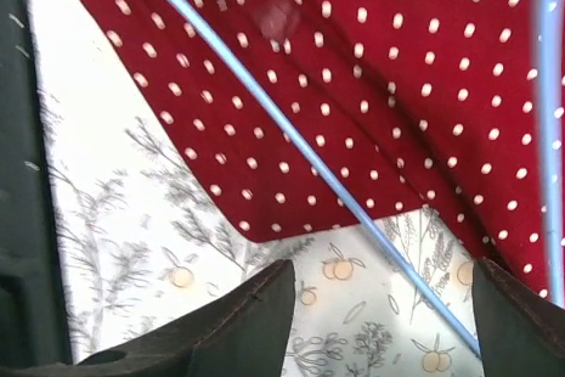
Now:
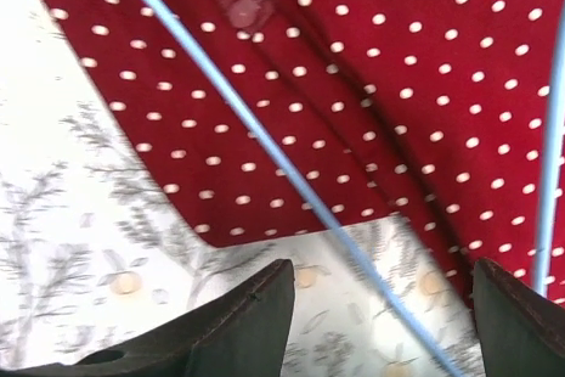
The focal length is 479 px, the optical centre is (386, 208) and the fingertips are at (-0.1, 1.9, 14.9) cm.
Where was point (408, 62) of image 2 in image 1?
[428, 60]
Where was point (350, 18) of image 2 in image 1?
[370, 22]
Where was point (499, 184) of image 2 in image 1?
[524, 174]
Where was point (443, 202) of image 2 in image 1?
[469, 194]
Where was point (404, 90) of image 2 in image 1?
[424, 86]
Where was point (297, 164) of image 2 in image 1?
[328, 163]
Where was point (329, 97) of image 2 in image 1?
[356, 98]
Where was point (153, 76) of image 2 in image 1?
[196, 88]
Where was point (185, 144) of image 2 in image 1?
[226, 148]
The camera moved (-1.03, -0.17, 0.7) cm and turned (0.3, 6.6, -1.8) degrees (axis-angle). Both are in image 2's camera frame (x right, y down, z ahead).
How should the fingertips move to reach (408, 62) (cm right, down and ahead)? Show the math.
Match in image 1: (428, 60)
Lens distortion: small
Without the rotation = (428, 60) rotated by (-0.3, -6.6, 1.8) degrees = (377, 64)
Disparity in x = 377 - 408 = -31 px
Pixels from centre = 377 - 386 = -9 px
Depth = (focal length * move right - pixels from centre * move ahead) / disparity = (479 * (-1.03) - (-9) * 0.7) / (-31) = (-493.37 - (-6.3)) / (-31) = -487.07 / (-31) = 15.7 cm
Right of the camera = (x - centre x) * depth / focal length = (408 - 386) * 15.7 / 479 = 0.7 cm
Down from the camera = (y - centre y) * depth / focal length = (62 - 208) * 15.7 / 479 = -4.8 cm
From the fingertips = (right, down, depth) - fingertips = (0.7, -4.8, 15.7) - (-0.1, 1.9, 14.9) = (0.8, -6.7, 0.8) cm
Would closing now pinch that exact spot? no
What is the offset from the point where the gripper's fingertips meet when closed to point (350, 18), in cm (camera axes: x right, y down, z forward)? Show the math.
Match in image 1: (370, 22)
Lens distortion: small
Without the rotation = (370, 22) rotated by (-0.3, -6.6, 1.8) degrees = (320, 22)
Disparity in x = 320 - 350 = -30 px
Pixels from centre = 320 - 386 = -66 px
Depth = (focal length * move right - pixels from centre * move ahead) / disparity = (479 * (-1.03) - (-66) * 0.7) / (-30) = (-493.37 - (-46.2)) / (-30) = -447.17 / (-30) = 14.9 cm
Right of the camera = (x - centre x) * depth / focal length = (350 - 386) * 14.9 / 479 = -1.1 cm
Down from the camera = (y - centre y) * depth / focal length = (18 - 208) * 14.9 / 479 = -5.9 cm
From the fingertips = (right, down, depth) - fingertips = (-1.1, -5.9, 14.9) - (-0.1, 1.9, 14.9) = (-1.0, -7.8, 0.0) cm
Would closing now pinch that exact spot? no
